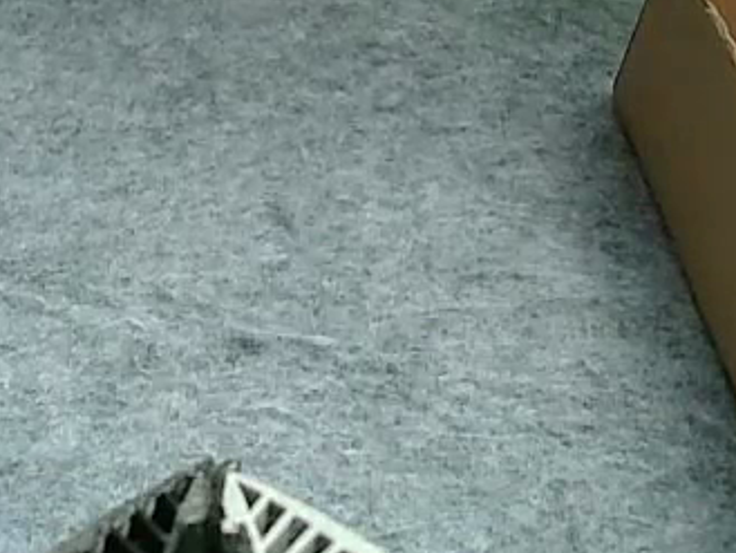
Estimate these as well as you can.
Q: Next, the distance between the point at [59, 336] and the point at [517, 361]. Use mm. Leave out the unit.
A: 102
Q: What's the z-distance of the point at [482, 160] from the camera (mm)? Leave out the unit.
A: 267
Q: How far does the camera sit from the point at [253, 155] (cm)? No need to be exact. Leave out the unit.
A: 26
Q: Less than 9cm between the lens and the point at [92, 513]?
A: no
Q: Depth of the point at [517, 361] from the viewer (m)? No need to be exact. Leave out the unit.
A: 0.23
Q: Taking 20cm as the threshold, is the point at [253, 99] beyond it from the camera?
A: yes
